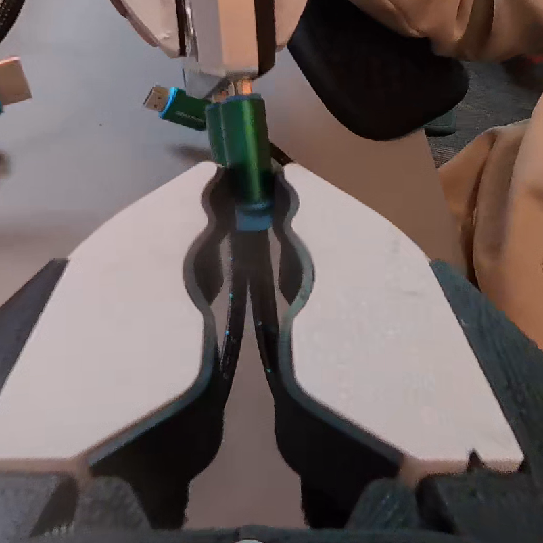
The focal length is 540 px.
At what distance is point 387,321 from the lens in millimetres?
85

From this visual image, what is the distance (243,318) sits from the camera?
0.150 meters

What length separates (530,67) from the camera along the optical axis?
222.6 cm

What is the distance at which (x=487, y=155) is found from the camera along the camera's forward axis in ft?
1.454

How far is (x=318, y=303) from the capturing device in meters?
0.087

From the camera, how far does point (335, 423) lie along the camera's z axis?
0.071 metres

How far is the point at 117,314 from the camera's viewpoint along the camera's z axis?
83 millimetres

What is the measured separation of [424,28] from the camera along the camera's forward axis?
38.0 cm

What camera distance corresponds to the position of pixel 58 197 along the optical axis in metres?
0.245
